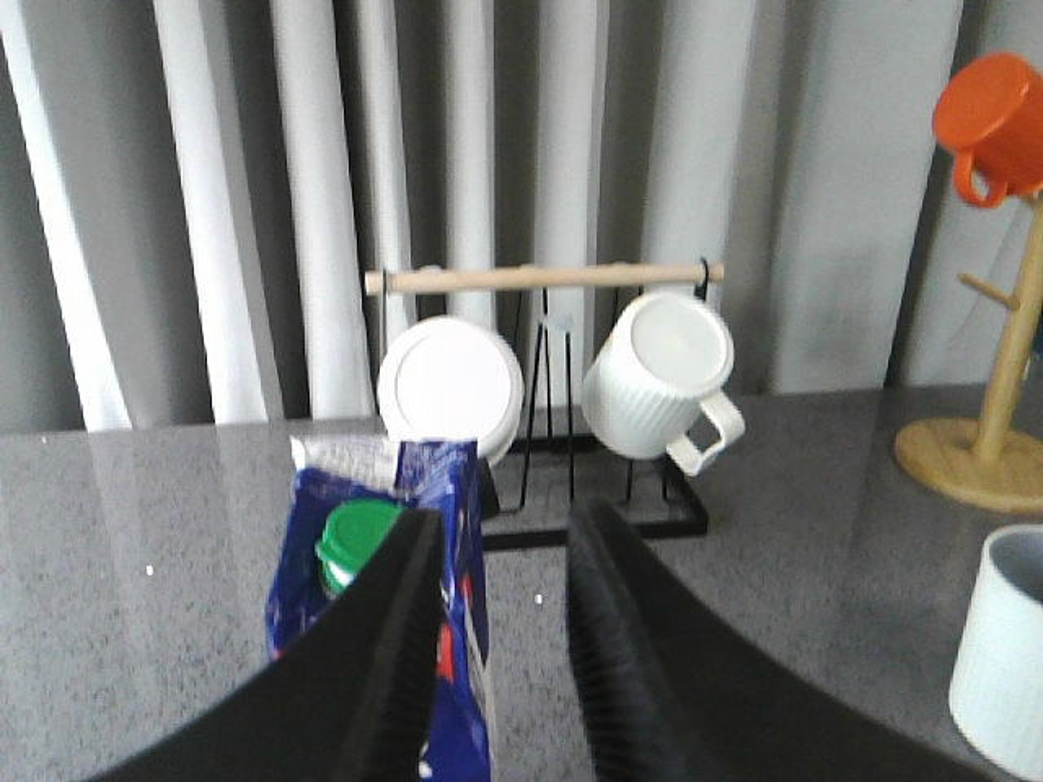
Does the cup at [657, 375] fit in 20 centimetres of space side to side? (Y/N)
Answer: Y
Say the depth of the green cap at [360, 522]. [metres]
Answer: 0.246 metres
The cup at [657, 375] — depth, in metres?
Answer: 0.493 metres
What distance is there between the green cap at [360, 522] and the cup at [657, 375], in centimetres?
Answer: 28.3 centimetres
